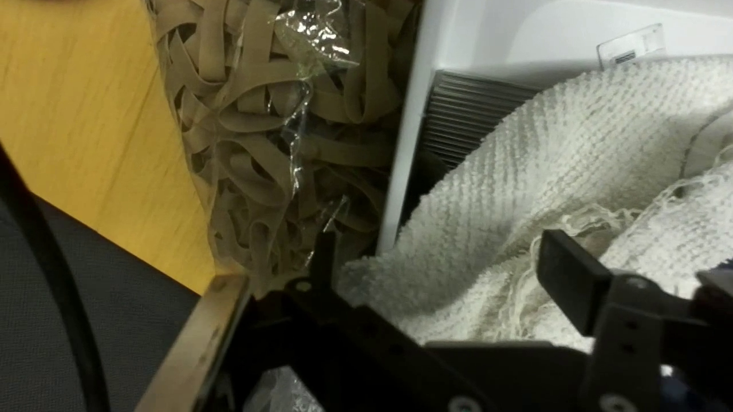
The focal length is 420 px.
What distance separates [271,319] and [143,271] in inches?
13.73

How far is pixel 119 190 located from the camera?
370mm

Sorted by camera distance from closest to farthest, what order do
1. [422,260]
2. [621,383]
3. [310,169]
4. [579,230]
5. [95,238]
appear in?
[621,383], [422,260], [579,230], [310,169], [95,238]

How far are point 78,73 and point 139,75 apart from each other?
0.05 metres

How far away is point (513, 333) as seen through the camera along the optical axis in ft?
0.60

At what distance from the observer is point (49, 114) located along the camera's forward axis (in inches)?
13.73

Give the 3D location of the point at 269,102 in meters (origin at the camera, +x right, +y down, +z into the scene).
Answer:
(-0.046, -0.049, 0.199)

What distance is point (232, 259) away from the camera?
0.26 metres

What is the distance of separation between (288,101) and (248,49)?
0.03 m

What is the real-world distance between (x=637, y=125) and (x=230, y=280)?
0.19 metres

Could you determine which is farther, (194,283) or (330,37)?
(194,283)

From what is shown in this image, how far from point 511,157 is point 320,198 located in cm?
10.0

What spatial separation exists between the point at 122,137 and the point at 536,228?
0.33 m

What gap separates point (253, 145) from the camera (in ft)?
0.69

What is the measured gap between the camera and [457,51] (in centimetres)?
25.6

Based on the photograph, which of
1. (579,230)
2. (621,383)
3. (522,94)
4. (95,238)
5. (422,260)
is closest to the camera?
(621,383)

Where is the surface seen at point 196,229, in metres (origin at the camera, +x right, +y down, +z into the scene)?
(-0.152, 0.021, 0.375)

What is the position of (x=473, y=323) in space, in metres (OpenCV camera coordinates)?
(0.048, 0.052, 0.188)

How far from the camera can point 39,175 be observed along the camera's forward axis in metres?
0.38

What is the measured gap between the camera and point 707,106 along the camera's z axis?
0.20 meters

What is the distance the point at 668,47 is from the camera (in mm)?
232

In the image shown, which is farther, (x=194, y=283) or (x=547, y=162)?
(x=194, y=283)

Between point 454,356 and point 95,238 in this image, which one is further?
point 95,238
